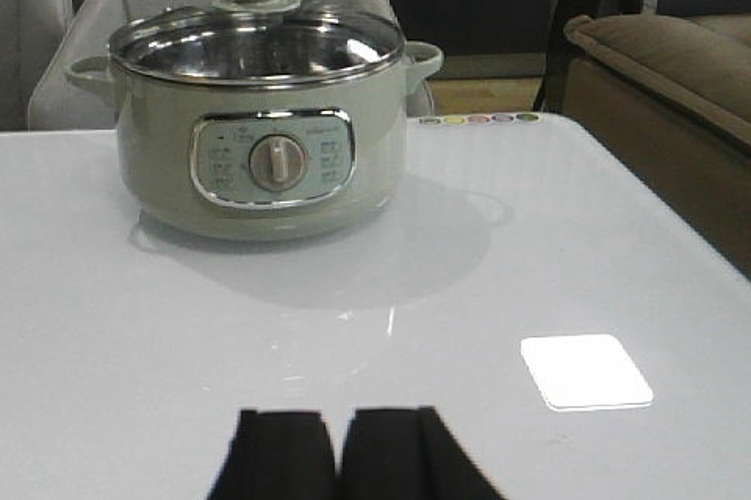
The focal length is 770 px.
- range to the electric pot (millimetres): 536
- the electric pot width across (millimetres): 254
